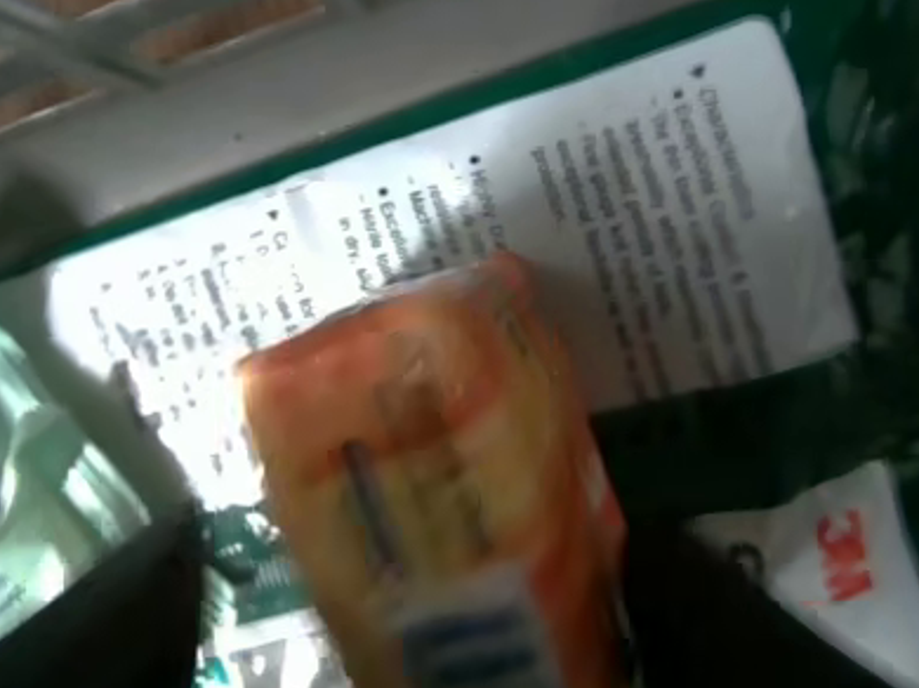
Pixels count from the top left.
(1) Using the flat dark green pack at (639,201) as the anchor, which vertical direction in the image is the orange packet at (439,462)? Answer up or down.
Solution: down
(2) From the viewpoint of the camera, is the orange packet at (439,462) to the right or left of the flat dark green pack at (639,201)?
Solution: left
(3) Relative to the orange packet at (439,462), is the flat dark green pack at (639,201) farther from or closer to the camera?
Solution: farther
